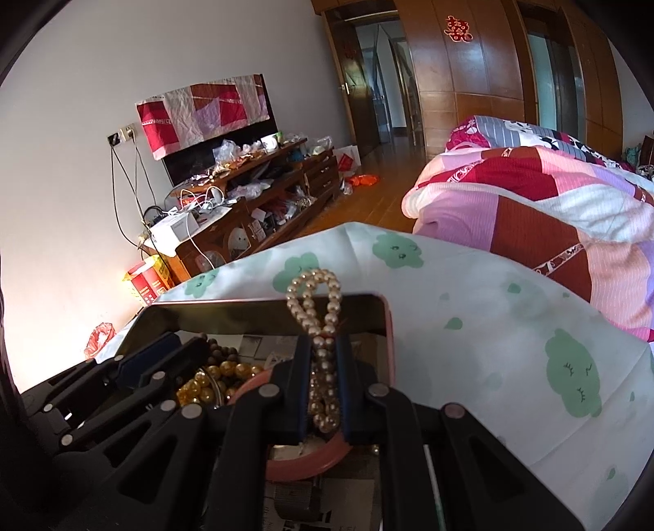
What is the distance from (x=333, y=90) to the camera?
222.3cm

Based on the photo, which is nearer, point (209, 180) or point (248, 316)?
point (248, 316)

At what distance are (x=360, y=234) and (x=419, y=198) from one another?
33.3cm

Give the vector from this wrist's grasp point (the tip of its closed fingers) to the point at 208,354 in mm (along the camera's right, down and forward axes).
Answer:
(-72, 12, 16)

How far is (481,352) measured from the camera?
0.13 meters

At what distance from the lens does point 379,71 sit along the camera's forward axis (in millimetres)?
2845

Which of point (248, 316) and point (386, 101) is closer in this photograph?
point (248, 316)

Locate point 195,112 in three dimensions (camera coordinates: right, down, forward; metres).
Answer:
(-0.691, -0.927, 1.042)

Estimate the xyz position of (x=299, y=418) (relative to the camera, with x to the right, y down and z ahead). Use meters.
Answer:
(-0.006, 0.043, 0.069)

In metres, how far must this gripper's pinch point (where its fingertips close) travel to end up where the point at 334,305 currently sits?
0.02

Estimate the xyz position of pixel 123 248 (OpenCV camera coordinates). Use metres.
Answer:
(-1.068, -0.168, 1.055)

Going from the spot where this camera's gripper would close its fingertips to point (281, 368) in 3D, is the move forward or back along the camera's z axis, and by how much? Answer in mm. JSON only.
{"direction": "back", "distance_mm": 37}

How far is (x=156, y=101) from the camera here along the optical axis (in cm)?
82.4

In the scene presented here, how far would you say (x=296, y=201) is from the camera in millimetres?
1585

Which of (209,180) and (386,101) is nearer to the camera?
(209,180)

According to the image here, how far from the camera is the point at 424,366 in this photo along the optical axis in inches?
5.54

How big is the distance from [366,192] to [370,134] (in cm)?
170.6

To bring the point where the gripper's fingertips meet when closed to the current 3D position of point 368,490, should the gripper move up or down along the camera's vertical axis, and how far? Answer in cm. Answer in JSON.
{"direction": "down", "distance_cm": 7.0}

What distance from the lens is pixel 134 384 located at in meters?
0.11

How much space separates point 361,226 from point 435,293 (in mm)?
126

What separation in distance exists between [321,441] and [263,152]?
135.8cm

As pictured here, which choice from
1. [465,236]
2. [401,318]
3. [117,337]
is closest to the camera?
[401,318]

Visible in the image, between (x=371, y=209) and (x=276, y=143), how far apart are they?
0.78 metres

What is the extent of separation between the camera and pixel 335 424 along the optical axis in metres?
0.10

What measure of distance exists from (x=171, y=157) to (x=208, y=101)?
0.41 m

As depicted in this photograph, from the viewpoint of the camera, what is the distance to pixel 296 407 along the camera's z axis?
7.2 cm

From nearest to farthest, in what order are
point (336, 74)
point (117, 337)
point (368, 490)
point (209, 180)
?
point (368, 490) → point (117, 337) → point (209, 180) → point (336, 74)
